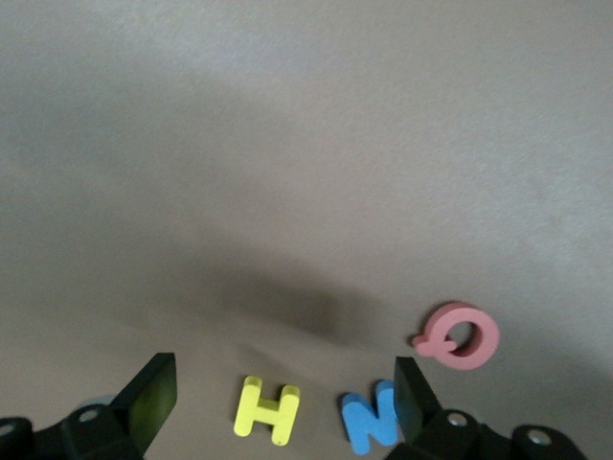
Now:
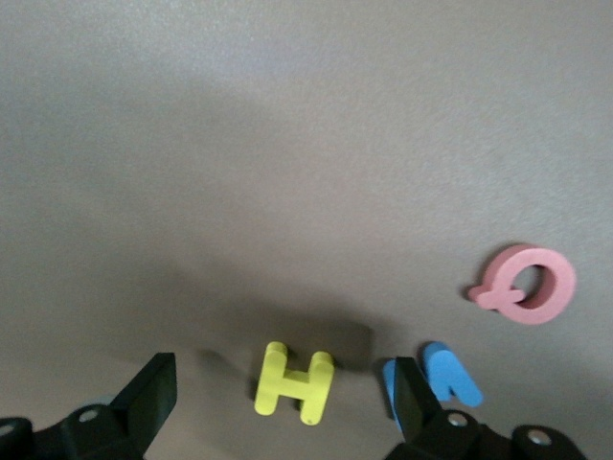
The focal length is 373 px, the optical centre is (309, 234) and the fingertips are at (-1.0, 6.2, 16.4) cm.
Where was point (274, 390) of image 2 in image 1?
[250, 416]
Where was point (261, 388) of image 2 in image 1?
[239, 414]
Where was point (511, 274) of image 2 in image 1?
[447, 328]
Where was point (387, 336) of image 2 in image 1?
[345, 373]
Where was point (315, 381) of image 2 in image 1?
[284, 410]
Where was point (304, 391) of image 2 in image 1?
[274, 418]
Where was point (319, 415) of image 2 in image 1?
[287, 437]
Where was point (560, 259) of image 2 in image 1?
[486, 318]
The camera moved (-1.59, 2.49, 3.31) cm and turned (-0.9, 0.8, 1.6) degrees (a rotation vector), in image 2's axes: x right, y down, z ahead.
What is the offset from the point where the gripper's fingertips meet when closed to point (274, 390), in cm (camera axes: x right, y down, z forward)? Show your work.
Match in image 1: (250, 416)
Lens distortion: small
Without the rotation = (250, 416) rotated by (0.9, -0.8, -1.6) degrees = (250, 411)
Disparity in x = 250 - 274 = -24 px
Pixels from centre = 250 - 309 = -59 px
Depth = (focal length · move right - pixels from centre · move ahead) / disparity = (373 · (-1.59) - (-59) · 3.31) / (-24) = (-593.07 - (-195.29)) / (-24) = -397.78 / (-24) = 16.6 cm
Right of the camera = (x - centre x) · depth / focal length = (274 - 309) · 16.6 / 373 = -1.6 cm
Down from the camera = (y - centre y) · depth / focal length = (390 - 234) · 16.6 / 373 = 6.9 cm
From the fingertips = (right, down, depth) - fingertips = (-1.6, 6.9, 16.6) - (-1.0, 6.2, 16.4) = (-0.6, 0.7, 0.2) cm
Would closing now pinch that exact spot? yes
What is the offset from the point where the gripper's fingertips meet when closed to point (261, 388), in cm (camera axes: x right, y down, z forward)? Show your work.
Match in image 1: (239, 414)
Lens distortion: small
Without the rotation = (239, 414) rotated by (0.9, -0.8, -1.6) degrees = (239, 409)
Disparity in x = 239 - 261 = -22 px
Pixels from centre = 239 - 309 = -70 px
Depth = (focal length · move right - pixels from centre · move ahead) / disparity = (373 · (-1.59) - (-70) · 3.31) / (-22) = (-593.07 - (-231.7)) / (-22) = -361.37 / (-22) = 16.4 cm
Right of the camera = (x - centre x) · depth / focal length = (261 - 309) · 16.4 / 373 = -2.1 cm
Down from the camera = (y - centre y) · depth / focal length = (388 - 234) · 16.4 / 373 = 6.8 cm
From the fingertips = (right, down, depth) - fingertips = (-2.1, 6.8, 16.4) - (-1.0, 6.2, 16.4) = (-1.1, 0.6, 0.0) cm
Would closing now pinch that exact spot? yes
